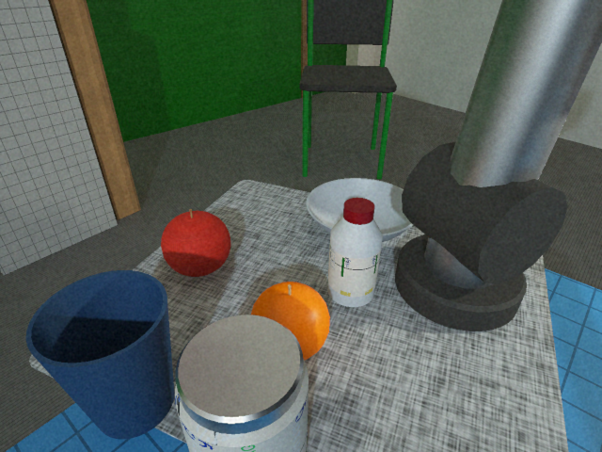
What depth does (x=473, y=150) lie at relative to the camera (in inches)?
13.23

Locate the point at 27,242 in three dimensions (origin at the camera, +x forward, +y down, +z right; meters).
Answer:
(1.391, 0.058, -0.969)

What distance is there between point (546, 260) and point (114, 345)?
155.3cm

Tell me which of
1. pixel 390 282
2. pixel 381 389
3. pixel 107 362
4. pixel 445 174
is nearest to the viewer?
pixel 107 362

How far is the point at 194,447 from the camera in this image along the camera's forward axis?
0.232 metres

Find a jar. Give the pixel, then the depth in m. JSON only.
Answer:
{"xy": [243, 388], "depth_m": 0.221}

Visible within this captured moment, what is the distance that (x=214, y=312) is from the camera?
1.361 ft

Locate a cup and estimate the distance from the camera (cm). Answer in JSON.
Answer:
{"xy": [102, 330], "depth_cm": 31.9}

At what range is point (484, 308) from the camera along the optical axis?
0.375m

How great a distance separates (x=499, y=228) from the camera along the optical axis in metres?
0.322

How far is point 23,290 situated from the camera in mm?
1314

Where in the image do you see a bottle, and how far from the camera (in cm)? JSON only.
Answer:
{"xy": [355, 254], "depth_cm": 38.2}

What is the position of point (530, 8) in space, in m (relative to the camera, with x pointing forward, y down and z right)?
(0.279, -0.155, 0.163)

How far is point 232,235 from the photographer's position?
531 mm

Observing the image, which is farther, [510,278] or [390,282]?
[390,282]

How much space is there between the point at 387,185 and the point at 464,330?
0.249 metres

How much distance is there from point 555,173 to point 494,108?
83.03 inches

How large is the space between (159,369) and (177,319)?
126 mm

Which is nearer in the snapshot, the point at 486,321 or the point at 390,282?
the point at 486,321

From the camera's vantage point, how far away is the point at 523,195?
1.040ft
